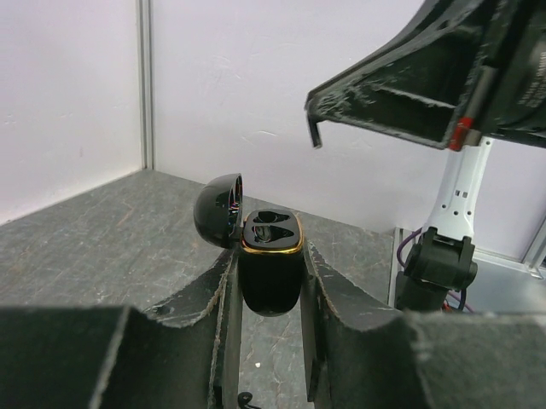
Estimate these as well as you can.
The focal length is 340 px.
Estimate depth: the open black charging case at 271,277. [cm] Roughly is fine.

13 cm

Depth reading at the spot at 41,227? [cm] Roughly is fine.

63 cm

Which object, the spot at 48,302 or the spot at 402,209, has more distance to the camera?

The spot at 402,209

